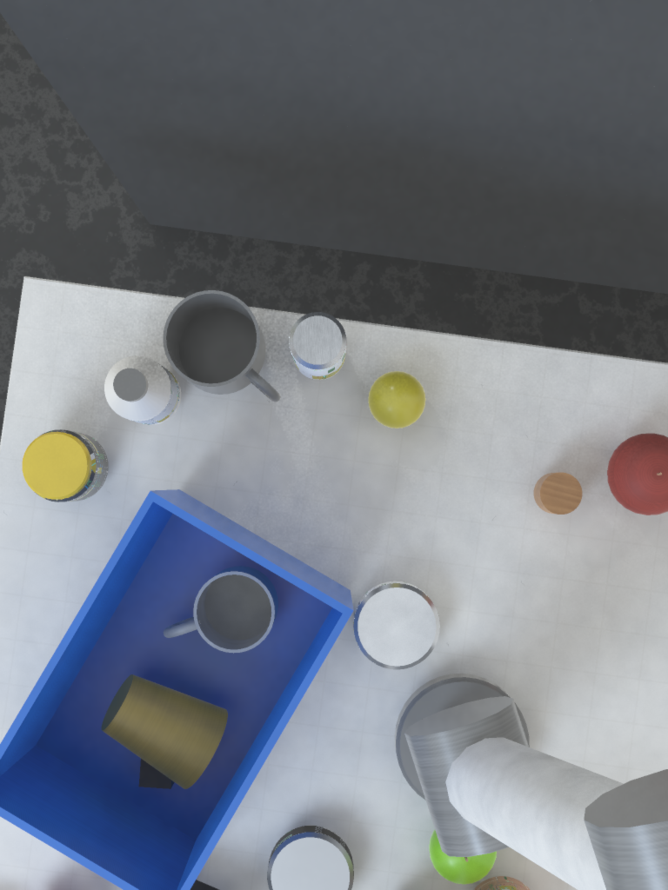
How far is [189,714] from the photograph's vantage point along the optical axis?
1.28 metres

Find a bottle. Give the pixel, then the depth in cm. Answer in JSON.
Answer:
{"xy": [142, 390], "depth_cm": 123.1}

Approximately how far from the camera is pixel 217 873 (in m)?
1.36

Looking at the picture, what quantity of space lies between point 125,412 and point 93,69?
35.4cm

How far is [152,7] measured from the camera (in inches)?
44.85

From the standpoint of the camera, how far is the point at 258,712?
1365 millimetres

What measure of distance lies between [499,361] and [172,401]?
1.089ft

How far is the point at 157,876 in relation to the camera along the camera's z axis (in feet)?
3.94

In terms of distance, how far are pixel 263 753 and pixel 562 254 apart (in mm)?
1063

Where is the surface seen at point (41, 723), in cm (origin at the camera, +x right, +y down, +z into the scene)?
(-27.9, 26.6, 129.9)

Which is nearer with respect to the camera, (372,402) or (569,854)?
(569,854)

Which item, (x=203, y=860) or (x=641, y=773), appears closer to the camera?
(x=203, y=860)

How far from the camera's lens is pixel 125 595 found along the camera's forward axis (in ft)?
4.49

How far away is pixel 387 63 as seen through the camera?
120.3cm

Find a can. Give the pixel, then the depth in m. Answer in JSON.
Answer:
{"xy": [317, 345], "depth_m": 1.244}

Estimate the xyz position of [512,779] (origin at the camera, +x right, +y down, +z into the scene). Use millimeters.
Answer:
(133, 249, 1014)

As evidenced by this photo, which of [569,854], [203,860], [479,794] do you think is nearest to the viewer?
[569,854]

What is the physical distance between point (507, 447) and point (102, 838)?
0.54 meters

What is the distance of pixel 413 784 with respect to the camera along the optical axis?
1331 mm
